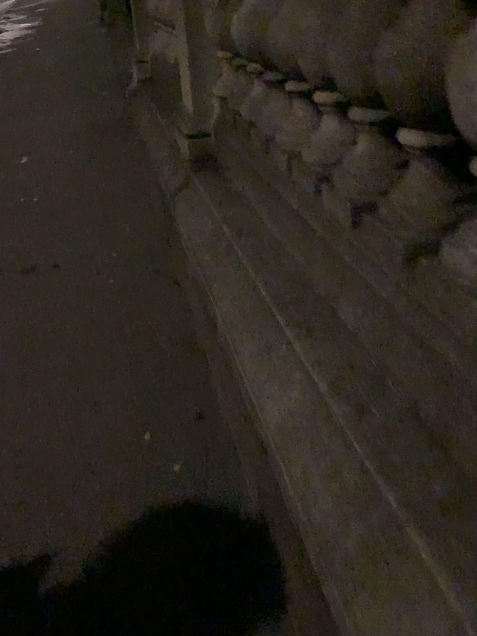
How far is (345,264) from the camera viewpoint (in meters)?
1.45

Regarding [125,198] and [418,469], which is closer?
[418,469]

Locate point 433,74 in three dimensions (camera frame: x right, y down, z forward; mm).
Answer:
(287, -357, 980)

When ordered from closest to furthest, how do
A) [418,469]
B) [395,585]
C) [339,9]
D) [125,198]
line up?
[395,585] → [418,469] → [339,9] → [125,198]

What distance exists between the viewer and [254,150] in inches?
89.2

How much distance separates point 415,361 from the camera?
1.13 m

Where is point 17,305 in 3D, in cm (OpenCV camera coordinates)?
(-96, -6, 290)

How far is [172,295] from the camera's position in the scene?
284 cm

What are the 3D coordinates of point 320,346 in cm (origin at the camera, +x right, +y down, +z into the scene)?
(17, 6, 142)

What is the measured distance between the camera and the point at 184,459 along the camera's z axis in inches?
77.6

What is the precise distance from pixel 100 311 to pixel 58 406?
2.03 feet

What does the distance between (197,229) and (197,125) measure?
24.7 inches

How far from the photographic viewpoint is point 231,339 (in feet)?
5.84

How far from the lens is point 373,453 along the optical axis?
1.08m

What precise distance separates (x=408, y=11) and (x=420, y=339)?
1.90ft

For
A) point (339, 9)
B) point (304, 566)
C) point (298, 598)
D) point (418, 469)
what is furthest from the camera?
point (339, 9)

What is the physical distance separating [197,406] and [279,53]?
3.62ft

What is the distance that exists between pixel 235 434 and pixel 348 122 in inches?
35.4

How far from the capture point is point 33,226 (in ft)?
12.1

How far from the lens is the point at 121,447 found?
2040 mm

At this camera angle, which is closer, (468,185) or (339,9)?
(468,185)

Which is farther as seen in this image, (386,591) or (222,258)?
(222,258)

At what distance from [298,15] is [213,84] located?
1.00 meters
